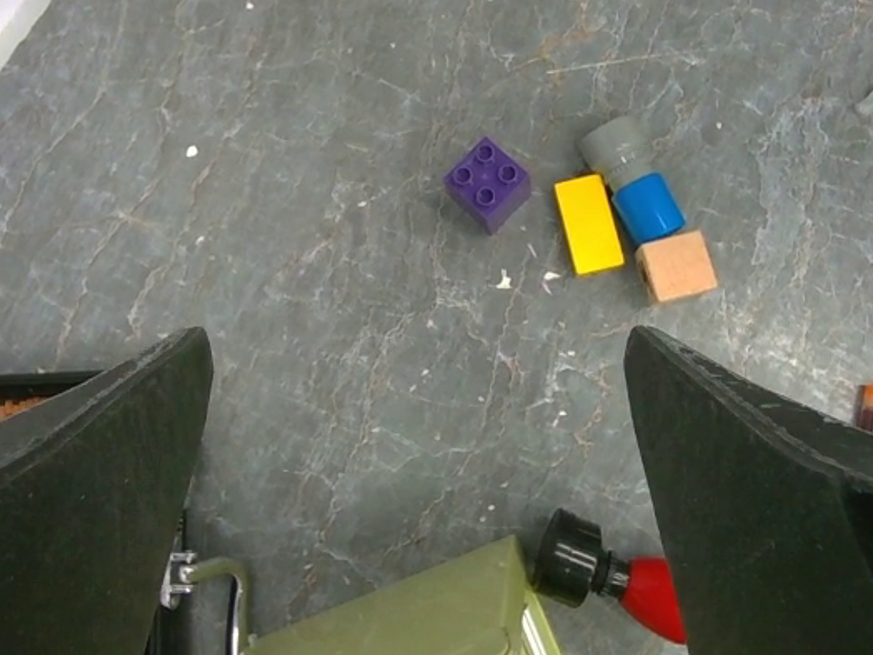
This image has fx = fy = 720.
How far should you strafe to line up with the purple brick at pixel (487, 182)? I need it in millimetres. right by 34
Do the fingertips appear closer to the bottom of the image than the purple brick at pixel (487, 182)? yes
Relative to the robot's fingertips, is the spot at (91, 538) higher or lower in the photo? lower
